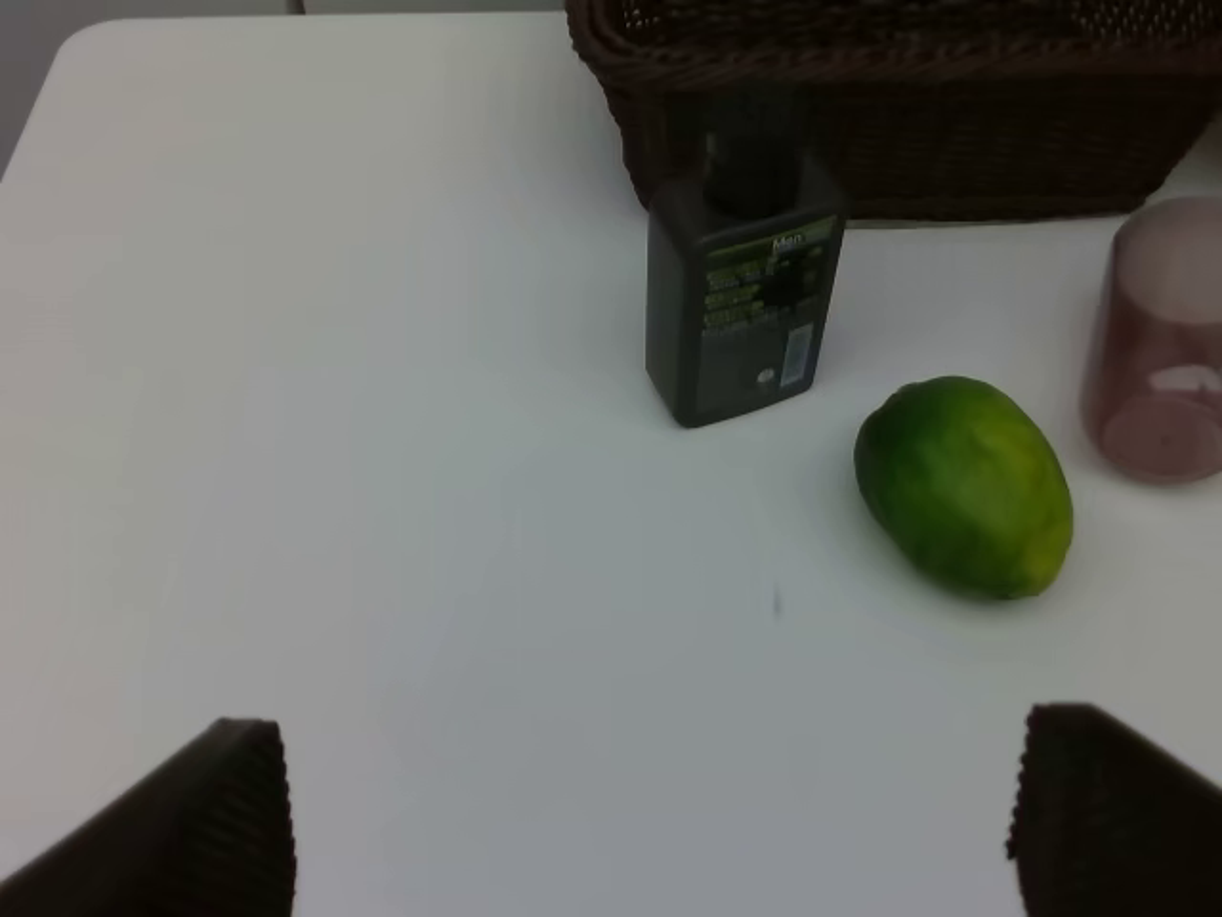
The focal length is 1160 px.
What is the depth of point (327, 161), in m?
0.51
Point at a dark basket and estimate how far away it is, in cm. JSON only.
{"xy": [961, 109], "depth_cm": 40.9}
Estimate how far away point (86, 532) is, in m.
0.38
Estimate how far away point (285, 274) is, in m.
0.46
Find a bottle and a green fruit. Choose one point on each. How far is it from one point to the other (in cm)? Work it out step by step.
Bottle: pixel (745, 234), depth ≈ 32.9 cm
Green fruit: pixel (961, 478), depth ≈ 32.9 cm
Gap across the image ≈ 9.2 cm
Depth gap = 32.9 − 32.9 = 0.0 cm
Distance = √(gap across the image² + depth gap²) = √(9.2² + 0.0²) = 9.2 cm
